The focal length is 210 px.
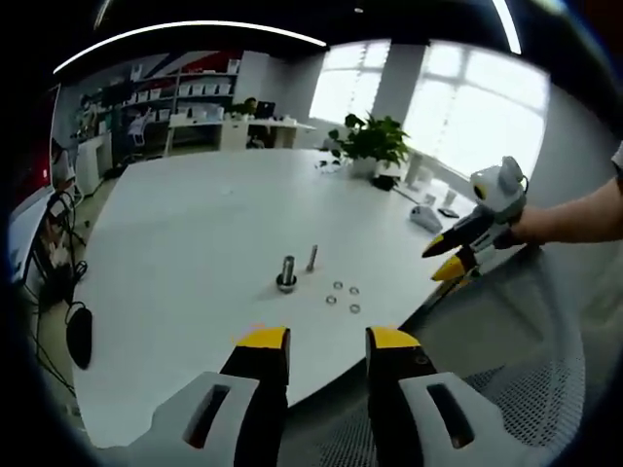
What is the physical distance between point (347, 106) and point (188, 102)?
3.665 metres

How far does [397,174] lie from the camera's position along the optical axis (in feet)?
3.755

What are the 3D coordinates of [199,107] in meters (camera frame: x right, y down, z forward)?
(-2.983, -3.059, 3.461)

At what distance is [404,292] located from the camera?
0.412m

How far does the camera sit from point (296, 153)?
121.7 cm

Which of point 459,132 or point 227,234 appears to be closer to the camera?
point 227,234

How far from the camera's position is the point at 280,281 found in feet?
1.125

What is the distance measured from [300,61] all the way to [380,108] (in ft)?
9.194

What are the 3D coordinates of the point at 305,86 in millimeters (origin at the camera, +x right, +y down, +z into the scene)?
(-459, -3363, 3679)

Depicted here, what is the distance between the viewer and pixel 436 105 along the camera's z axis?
6.550 feet

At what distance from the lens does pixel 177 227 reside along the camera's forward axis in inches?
16.01

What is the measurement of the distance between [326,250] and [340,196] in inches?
13.69

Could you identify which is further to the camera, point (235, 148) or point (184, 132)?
point (184, 132)

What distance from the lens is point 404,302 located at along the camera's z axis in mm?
387

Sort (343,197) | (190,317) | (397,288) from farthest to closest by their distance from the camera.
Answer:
1. (343,197)
2. (397,288)
3. (190,317)

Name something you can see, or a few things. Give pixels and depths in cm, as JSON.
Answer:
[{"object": "large white table", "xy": [194, 224], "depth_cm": 43.2}, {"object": "potted plant", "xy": [371, 141], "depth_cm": 91.3}]

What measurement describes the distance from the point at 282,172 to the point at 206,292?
2.180ft

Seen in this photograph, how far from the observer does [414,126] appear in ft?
7.683
